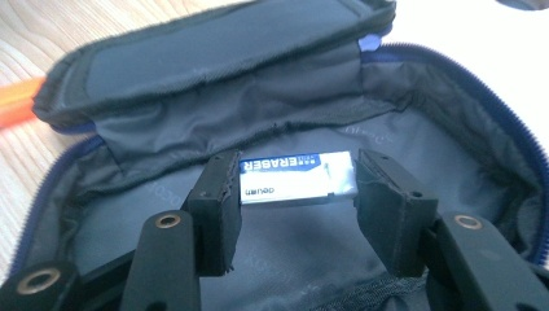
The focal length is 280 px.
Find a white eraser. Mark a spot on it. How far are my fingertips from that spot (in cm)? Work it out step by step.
Where the fingertips would meet: at (296, 171), depth ≈ 11.2 cm
White eraser: at (298, 176), depth ≈ 9.1 cm
Forward = object depth − fingertip depth = 9.1 − 11.2 = -2.1 cm
Right of the fingertips ≈ -0.1 cm
Down from the fingertips ≈ 0.1 cm
Straight-line distance = √(forward² + right² + down²) = √((-2.1)² + (-0.1)² + 0.1²) = 2.1 cm
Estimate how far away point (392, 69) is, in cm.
16.0
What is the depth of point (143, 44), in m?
0.196
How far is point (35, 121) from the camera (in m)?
0.189
